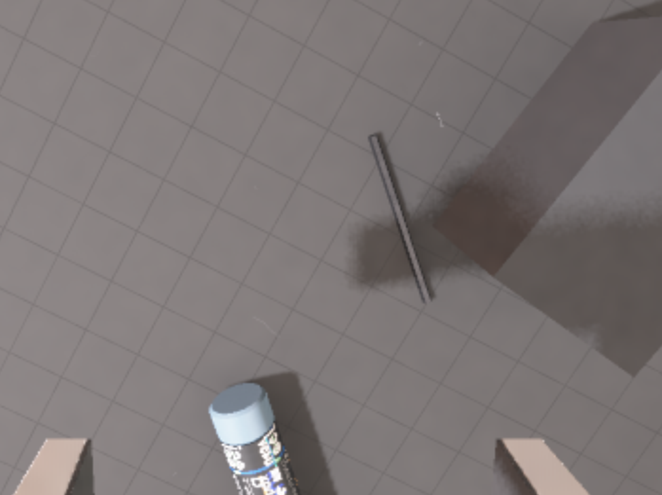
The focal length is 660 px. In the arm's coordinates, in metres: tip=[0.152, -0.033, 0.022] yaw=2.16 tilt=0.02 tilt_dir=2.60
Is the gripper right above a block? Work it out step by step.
Block: pixel (640, 179)
Where the gripper would land: (267, 309)
Gap right in the image ≈ 0.084 m
Gap up in the image ≈ 0.051 m
Image right, in the arm's axes = (cos(yaw), sin(yaw)) = (cos(2.16), sin(2.16)) = (-0.556, 0.831)
Image up, in the arm's axes = (-sin(yaw), cos(yaw)) = (-0.831, -0.556)
Move = gap right * image right + gap up * image up = 0.084 * (-0.556, 0.831) + 0.051 * (-0.831, -0.556) = (-0.089, 0.041) m
Goal = tip + move = (0.152, -0.033) + (-0.089, 0.041) = (0.063, 0.008) m
Distance to move = sqrt((-0.089)^2 + 0.041^2) = 0.098 m
Lined up (within 0.02 m)? 0.098 >= 0.02, so no
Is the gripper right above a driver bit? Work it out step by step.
Driver bit: pixel (401, 219)
Where the gripper would land: (267, 309)
Gap right in the image ≈ 0.040 m
Gap up in the image ≈ 0.030 m
Image right, in the arm's axes = (cos(yaw), sin(yaw)) = (cos(2.16), sin(2.16)) = (-0.556, 0.831)
Image up, in the arm's axes = (-sin(yaw), cos(yaw)) = (-0.831, -0.556)
Move = gap right * image right + gap up * image up = 0.040 * (-0.556, 0.831) + 0.030 * (-0.831, -0.556) = (-0.047, 0.017) m
Goal = tip + move = (0.152, -0.033) + (-0.047, 0.017) = (0.105, -0.016) m
Distance to move = sqrt((-0.047)^2 + 0.017^2) = 0.050 m
Lined up (within 0.02 m)? 0.050 >= 0.02, so no
